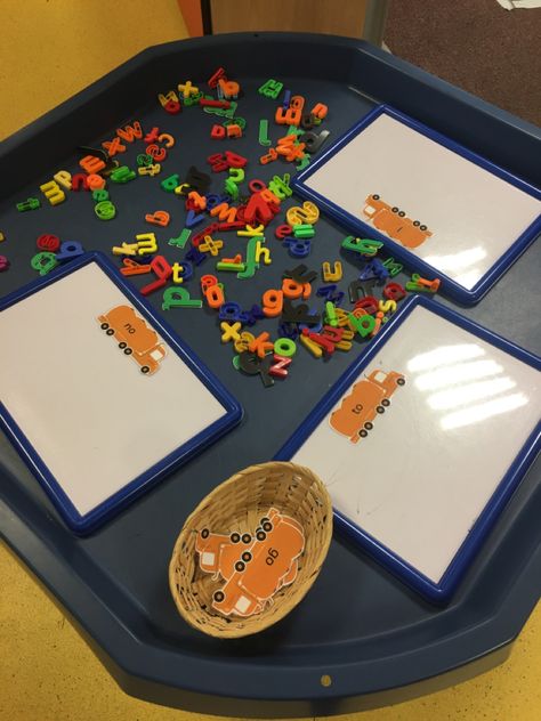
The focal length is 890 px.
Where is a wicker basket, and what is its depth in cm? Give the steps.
Position in the image: (244, 519)
Edges: (187, 620), (311, 471)
Span in pixels = sqrt((311 - 187)^2 + (620 - 471)^2) = 194 px
True span: about 21.5 cm
Depth = focal length * true span / span in pixels = 890 * 21.5 / 194 = 98.6 cm
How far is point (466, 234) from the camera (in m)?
1.269
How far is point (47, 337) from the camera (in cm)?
118.2
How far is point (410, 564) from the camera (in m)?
1.022
